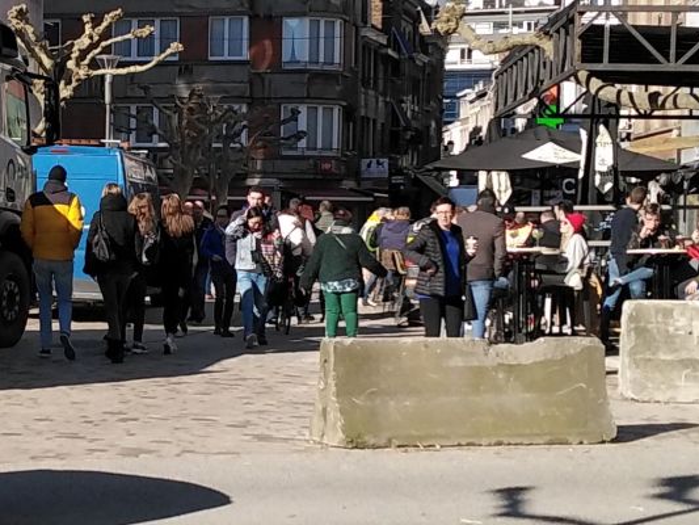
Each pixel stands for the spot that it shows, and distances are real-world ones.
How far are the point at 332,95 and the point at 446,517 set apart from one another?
66.6 meters

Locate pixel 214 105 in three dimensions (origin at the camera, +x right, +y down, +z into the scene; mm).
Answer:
(-4081, -4765, 66517)

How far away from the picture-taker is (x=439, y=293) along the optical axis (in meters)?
17.4

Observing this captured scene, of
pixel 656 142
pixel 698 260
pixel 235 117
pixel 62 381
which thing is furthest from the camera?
pixel 235 117

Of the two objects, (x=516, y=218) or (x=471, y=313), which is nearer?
(x=471, y=313)

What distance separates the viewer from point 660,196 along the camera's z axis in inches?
1115

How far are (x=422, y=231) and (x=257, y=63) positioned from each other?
57.3 m

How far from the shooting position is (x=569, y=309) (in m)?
21.6

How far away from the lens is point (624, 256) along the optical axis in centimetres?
1842

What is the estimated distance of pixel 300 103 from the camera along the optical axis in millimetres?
74536

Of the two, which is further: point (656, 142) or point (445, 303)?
point (656, 142)

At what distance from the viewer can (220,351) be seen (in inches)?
738

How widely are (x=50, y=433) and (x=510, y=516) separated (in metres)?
3.47

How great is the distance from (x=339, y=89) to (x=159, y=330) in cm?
5356

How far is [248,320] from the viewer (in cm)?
1910

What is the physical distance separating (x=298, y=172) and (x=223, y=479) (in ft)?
212

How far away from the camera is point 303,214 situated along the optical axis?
22.8m

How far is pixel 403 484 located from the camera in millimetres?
9850

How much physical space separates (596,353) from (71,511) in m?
3.47

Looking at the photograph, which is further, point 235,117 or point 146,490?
point 235,117

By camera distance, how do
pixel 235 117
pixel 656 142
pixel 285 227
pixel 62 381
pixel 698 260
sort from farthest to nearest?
pixel 235 117 → pixel 656 142 → pixel 285 227 → pixel 698 260 → pixel 62 381

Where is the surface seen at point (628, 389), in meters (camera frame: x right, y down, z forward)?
(1.71, 0.79, 14.00)

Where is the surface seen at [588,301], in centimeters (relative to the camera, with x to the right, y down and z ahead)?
(202, 33, 1926)
